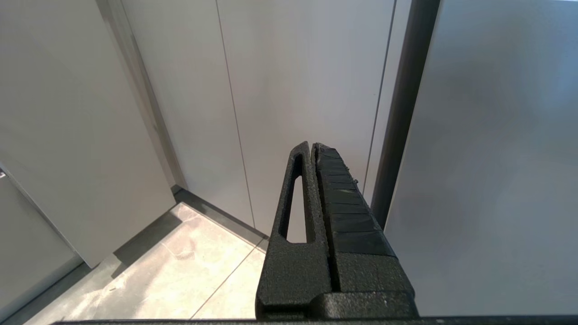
(1) what depth is pixel (74, 137) at
Answer in inches.
Solution: 25.6 in
(2) Between pixel (553, 126) and pixel (442, 206), how much farther out is the latter in inches?
Solution: 5.3 in
(3) What's the z-distance of pixel (360, 140) from the camera in inches?
Solution: 19.6 in
(4) Straight-line distance, pixel (529, 282) to pixel (41, 125) in inches?
Solution: 36.3 in
(5) From this vantage point, how far off is pixel (230, 197) in inches?
Solution: 35.5 in
(6) Quick sanity check: pixel (529, 282) more than 8 in out from the camera?
Solution: yes
(7) Work out how far pixel (230, 197) is from pixel (553, 126). Answer in inches.
Solution: 30.3 in
(8) Checking: how far is pixel (41, 125) from my camera right now in inches?
Solution: 23.3 in
